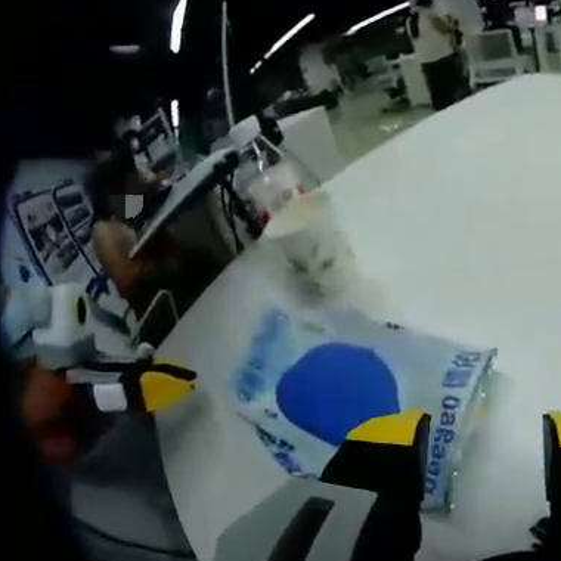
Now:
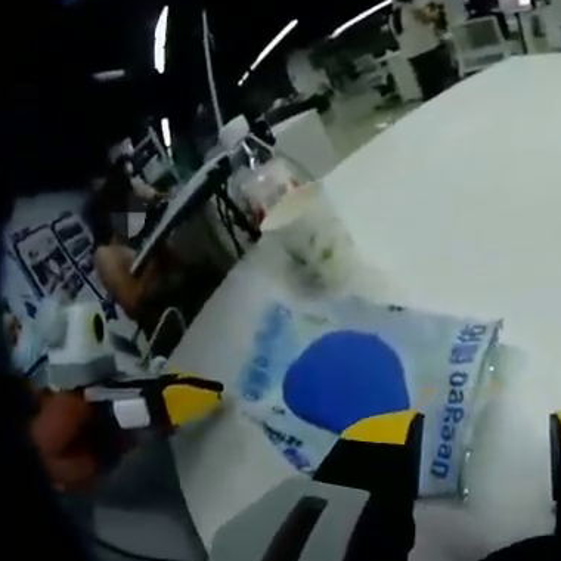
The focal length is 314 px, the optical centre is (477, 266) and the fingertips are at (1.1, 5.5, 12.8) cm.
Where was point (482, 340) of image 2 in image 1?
[475, 366]
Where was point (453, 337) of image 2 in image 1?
[448, 361]
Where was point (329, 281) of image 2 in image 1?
[328, 289]
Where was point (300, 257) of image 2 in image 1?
[301, 265]
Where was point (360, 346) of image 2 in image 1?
[356, 359]
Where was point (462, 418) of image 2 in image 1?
[452, 439]
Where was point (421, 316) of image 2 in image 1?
[418, 337]
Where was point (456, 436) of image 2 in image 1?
[446, 455]
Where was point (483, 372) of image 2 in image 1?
[475, 398]
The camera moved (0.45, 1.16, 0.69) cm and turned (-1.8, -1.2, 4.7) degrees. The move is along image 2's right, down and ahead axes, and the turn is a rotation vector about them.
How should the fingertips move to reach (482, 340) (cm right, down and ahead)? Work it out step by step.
Same point in image 1: (475, 366)
Lens distortion: too large to triangulate
Depth ~ 16.8 cm
Right of the camera = (x - centre x) * depth / focal length = (482 - 477) * 16.8 / 314 = 0.3 cm
Down from the camera = (y - centre y) * depth / focal length = (340 - 266) * 16.8 / 314 = 4.0 cm
From the fingertips = (right, down, depth) - fingertips = (0.3, 4.0, 16.8) - (1.1, 5.5, 12.8) = (-0.8, -1.5, 4.0) cm
Would closing now pinch that exact spot? no
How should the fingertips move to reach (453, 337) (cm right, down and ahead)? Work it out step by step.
Same point in image 1: (448, 361)
Lens distortion: too large to triangulate
Depth ~ 18.0 cm
Right of the camera = (x - centre x) * depth / focal length = (453 - 477) * 18.0 / 314 = -1.4 cm
Down from the camera = (y - centre y) * depth / focal length = (337 - 266) * 18.0 / 314 = 4.1 cm
From the fingertips = (right, down, depth) - fingertips = (-1.4, 4.1, 18.0) - (1.1, 5.5, 12.8) = (-2.5, -1.4, 5.2) cm
Would closing now pinch that exact spot? no
